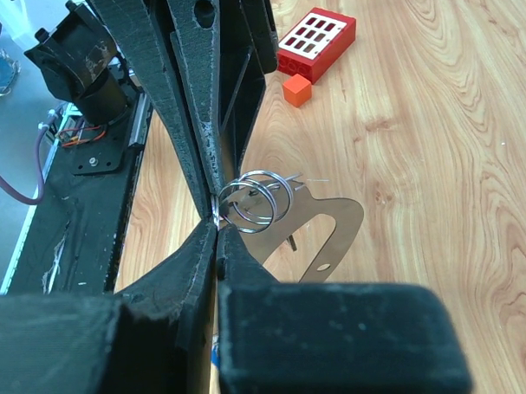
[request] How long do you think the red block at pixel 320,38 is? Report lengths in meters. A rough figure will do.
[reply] 0.10 meters
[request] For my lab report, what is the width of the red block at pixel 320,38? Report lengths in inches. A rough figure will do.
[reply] 3 inches
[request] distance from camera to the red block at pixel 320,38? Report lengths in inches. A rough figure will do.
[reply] 18 inches
